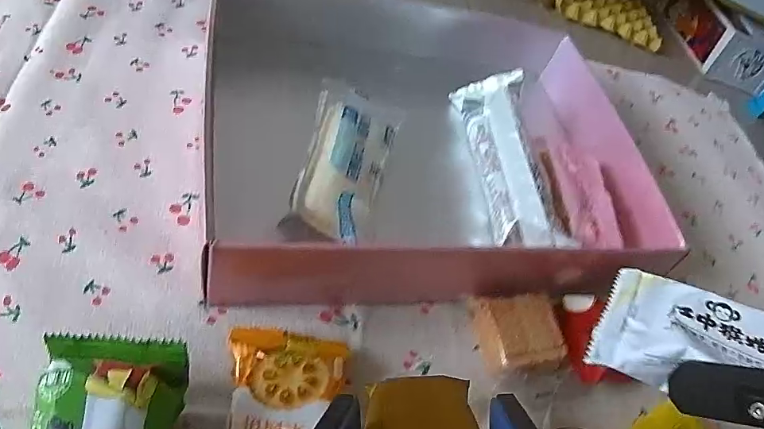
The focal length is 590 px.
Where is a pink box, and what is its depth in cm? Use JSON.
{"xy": [429, 272], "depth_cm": 25.7}
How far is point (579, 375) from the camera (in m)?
0.275
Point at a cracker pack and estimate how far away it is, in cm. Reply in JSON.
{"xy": [517, 332], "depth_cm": 26.8}
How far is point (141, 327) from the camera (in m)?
0.227
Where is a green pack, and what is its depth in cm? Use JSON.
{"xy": [111, 407], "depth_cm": 16.6}
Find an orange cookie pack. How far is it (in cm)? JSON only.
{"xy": [286, 376], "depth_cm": 22.3}
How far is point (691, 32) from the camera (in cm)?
133.7
